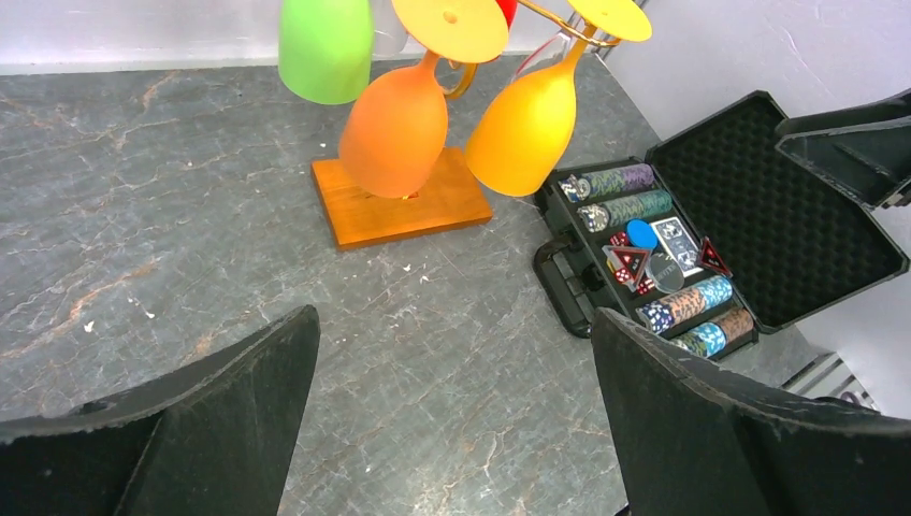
from the fingertips, is the green cup under 100 millimetres away
True or false?
false
